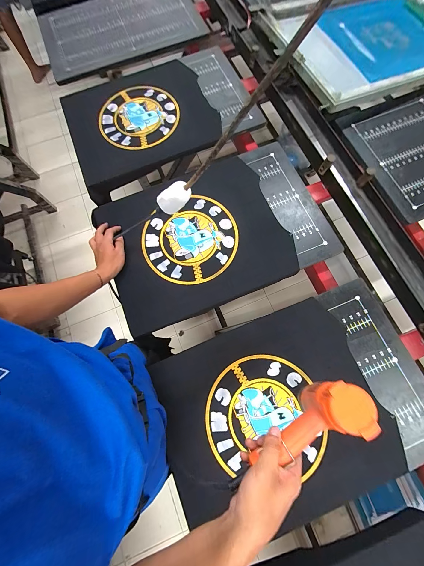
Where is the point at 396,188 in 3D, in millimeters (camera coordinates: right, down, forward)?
(526, -268, 647)

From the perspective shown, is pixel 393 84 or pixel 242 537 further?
pixel 393 84

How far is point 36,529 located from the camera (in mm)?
190

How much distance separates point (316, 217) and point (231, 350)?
0.431m

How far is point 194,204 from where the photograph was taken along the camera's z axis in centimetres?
66.0

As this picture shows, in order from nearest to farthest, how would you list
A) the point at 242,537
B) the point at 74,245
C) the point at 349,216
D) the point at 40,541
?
the point at 40,541 < the point at 242,537 < the point at 349,216 < the point at 74,245

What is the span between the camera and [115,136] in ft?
2.489

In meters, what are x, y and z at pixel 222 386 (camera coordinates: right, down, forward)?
(0.025, 0.242, 0.530)

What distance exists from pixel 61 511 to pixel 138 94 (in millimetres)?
1086

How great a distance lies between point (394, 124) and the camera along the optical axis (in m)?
0.715

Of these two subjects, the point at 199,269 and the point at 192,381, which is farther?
the point at 199,269

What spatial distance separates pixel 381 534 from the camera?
17.78 inches

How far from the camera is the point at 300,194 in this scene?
2.188 feet

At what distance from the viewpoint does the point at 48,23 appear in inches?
39.68

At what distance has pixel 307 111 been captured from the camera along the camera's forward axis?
0.755m

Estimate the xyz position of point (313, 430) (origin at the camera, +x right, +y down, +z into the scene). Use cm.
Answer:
(14.5, 21.0, 32.5)

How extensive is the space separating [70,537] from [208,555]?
15.5 centimetres

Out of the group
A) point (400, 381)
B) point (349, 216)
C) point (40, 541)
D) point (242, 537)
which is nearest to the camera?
point (40, 541)

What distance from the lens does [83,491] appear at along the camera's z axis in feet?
0.813

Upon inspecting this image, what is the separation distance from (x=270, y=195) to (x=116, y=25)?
1048 millimetres

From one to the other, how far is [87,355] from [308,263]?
0.538m

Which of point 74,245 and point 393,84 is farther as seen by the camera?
point 74,245

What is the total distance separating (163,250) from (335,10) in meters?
1.004
